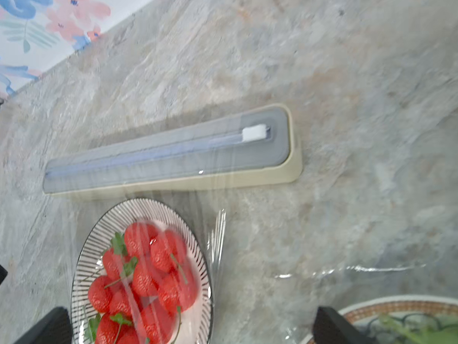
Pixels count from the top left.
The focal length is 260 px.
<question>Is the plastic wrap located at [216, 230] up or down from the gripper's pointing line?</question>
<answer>down</answer>
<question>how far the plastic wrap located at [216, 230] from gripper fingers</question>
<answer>7.8 inches</answer>
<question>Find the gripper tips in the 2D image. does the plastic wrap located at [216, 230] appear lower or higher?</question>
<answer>higher</answer>
